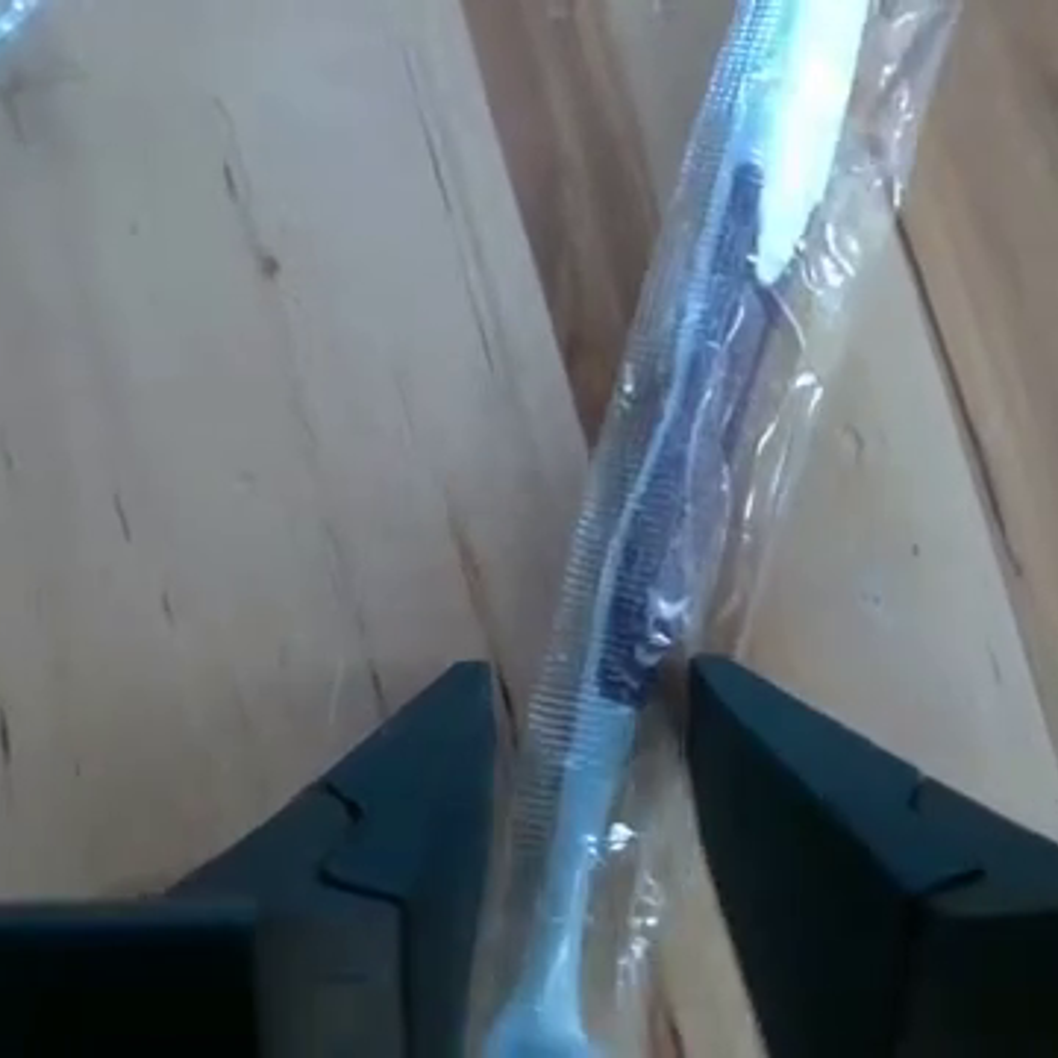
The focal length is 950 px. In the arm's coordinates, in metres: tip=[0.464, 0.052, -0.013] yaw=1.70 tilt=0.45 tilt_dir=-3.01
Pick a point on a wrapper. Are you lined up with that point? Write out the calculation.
Wrapper: at (803, 136)
Spot straight below the gripper: (604, 687)
Error right in the picture ≈ 0.021 m
Error up in the picture ≈ 0.059 m
Picture right, in the arm's axes = (cos(yaw), sin(yaw)) = (cos(1.70), sin(1.70)) = (-0.129, 0.992)
Picture up, in the arm's axes = (-sin(yaw), cos(yaw)) = (-0.992, -0.129)
Move = error right · picture right + error up · picture up = 0.021 · (-0.129, 0.992) + 0.059 · (-0.992, -0.129) = (-0.061, 0.013) m
Target = tip + move = (0.464, 0.052) + (-0.061, 0.013) = (0.403, 0.065) m
Length of the move = √((-0.061)² + 0.013²) = 0.062 m
Lined up (within 0.02 m)? 0.062 ≥ 0.02, so no
